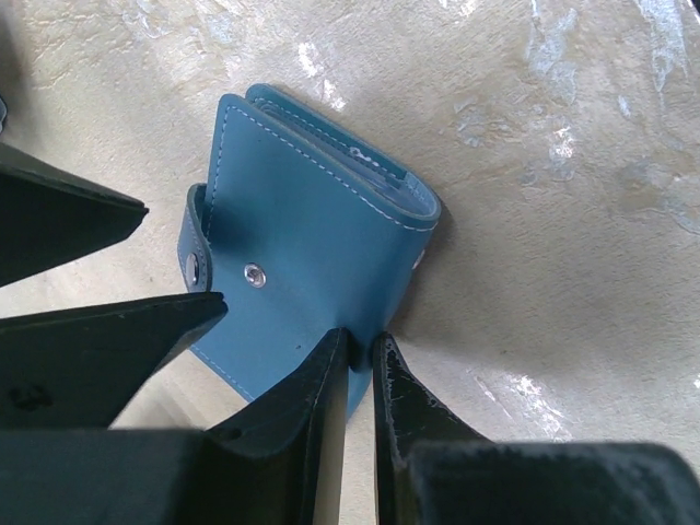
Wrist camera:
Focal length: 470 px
<question>How far apart sideways are the gripper tips and the silver snap located at (255, 276), and in what direction in cm? Positive means right.</question>
<answer>-3.5</answer>
<question>For this frame, decide whether the end effector is aligned with the card holder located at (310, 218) to within 1.6cm.</question>
<answer>no</answer>
<question>Teleop check — nudging the hand 4cm forward, would it still be short of the silver snap located at (255, 276)?</question>
<answer>no</answer>
<question>I want to know how far the card holder is from the camera. Report lengths in cm.</question>
<answer>13.7</answer>
